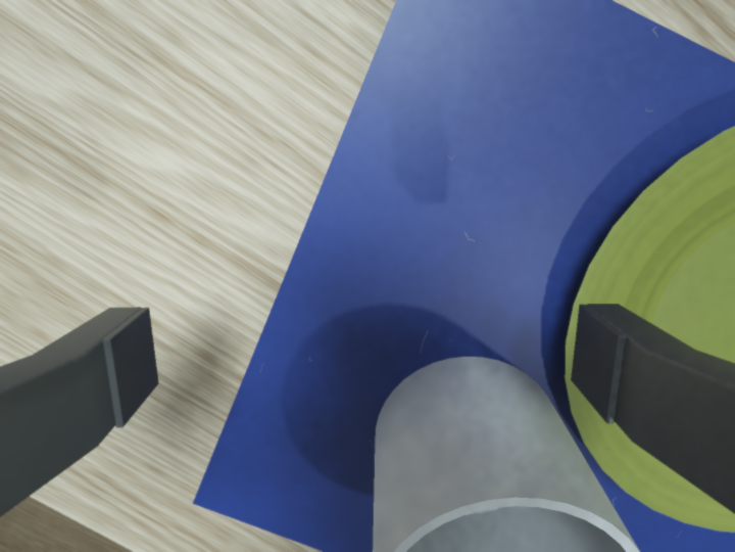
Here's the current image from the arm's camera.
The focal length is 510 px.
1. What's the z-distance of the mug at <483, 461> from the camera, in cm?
I'd say 16.2cm.
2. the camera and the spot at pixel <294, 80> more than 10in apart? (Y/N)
N.
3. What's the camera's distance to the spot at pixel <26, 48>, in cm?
Around 19.9cm.
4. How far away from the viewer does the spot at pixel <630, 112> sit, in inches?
7.9in from the camera.
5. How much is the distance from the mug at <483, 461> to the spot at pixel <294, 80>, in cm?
15.4cm or so.
